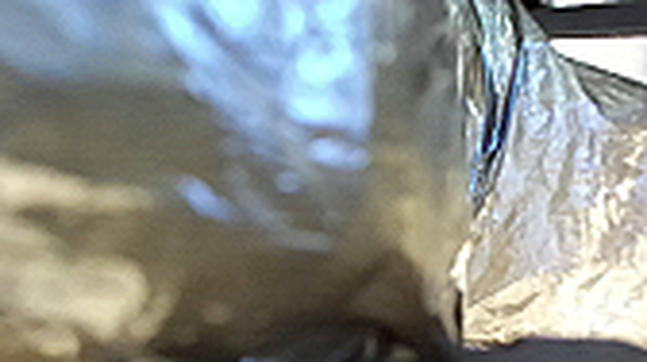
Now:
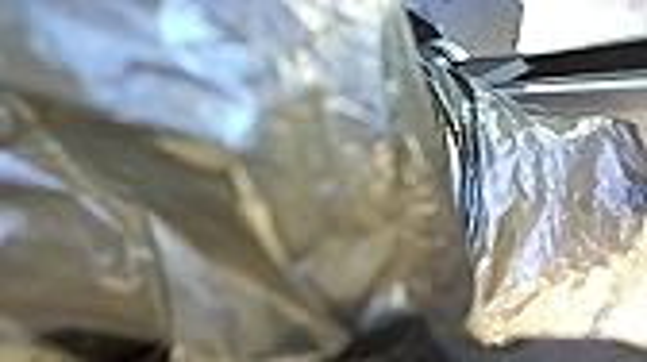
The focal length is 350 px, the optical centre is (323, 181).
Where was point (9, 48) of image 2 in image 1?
out of view
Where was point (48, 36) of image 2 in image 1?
out of view
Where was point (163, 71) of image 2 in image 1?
out of view
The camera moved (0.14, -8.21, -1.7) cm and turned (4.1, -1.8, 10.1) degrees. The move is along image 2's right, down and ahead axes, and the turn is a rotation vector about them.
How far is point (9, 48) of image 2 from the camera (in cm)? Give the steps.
In image 1: out of view, so can't triangulate
Depth by eye ≈ 7.2 cm
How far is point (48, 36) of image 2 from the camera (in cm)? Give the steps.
In image 1: out of view, so can't triangulate
Depth by eye ≈ 7.3 cm
